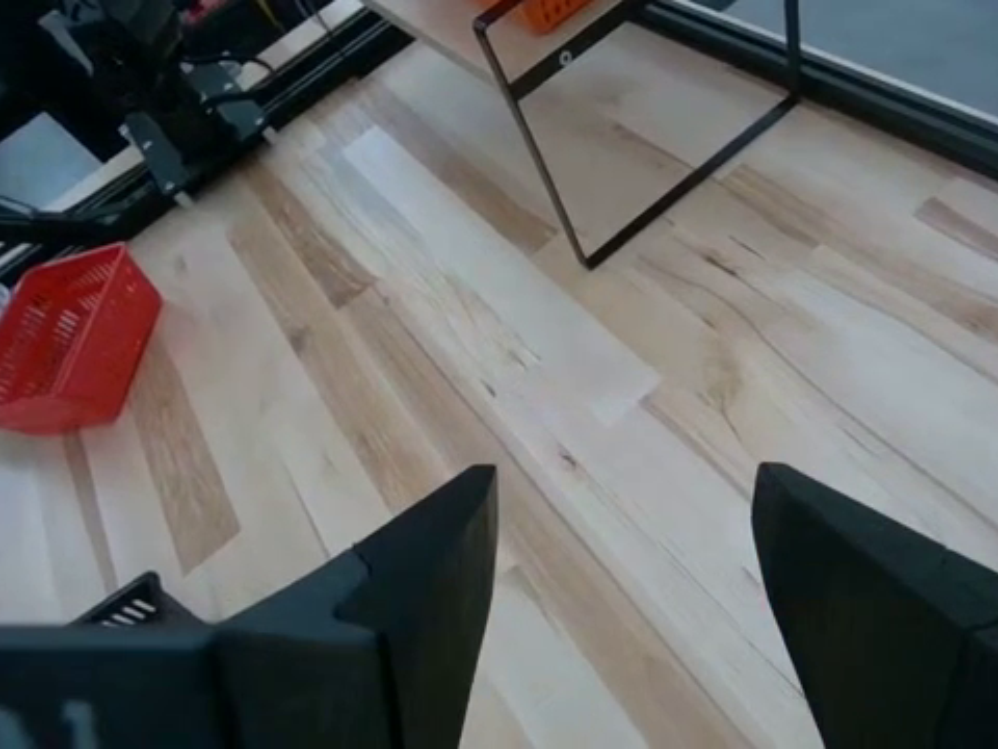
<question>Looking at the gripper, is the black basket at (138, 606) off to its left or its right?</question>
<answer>To reach the black basket at (138, 606), the hand has to go left.</answer>
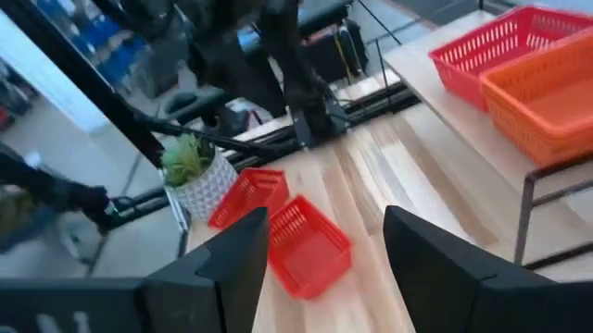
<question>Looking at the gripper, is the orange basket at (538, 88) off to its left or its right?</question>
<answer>To reach the orange basket at (538, 88), the hand has to go right.</answer>
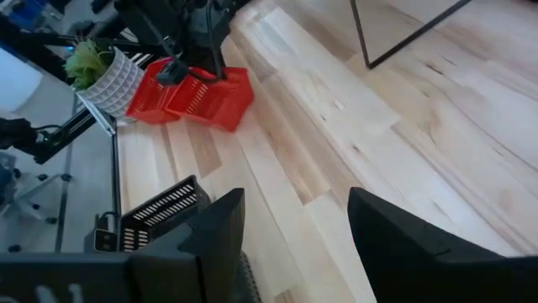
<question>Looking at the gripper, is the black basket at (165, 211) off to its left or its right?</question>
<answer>To reach the black basket at (165, 211), the hand has to go left.</answer>
